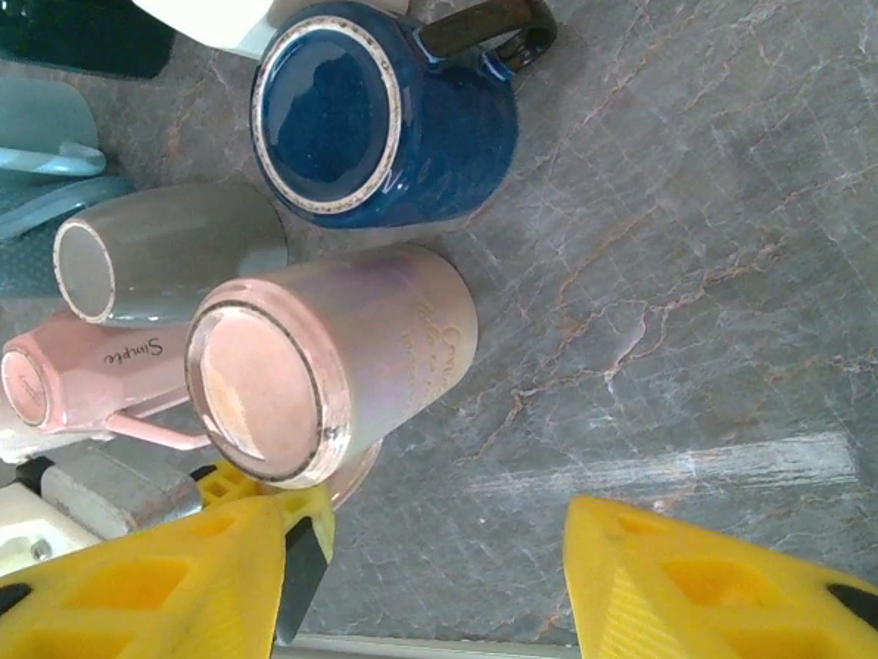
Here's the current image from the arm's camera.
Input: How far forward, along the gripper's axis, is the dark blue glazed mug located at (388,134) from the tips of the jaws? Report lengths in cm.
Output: 13.8 cm
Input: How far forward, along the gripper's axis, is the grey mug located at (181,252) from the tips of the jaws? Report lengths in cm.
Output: 20.7 cm
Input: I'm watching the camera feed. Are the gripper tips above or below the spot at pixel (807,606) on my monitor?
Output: above
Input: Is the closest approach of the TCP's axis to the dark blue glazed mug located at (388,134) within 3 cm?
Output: no
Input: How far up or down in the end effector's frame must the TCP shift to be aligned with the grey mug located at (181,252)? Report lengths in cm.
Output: 3.1 cm down
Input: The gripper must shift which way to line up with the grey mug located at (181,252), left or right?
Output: left
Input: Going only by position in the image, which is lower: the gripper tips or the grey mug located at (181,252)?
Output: the gripper tips
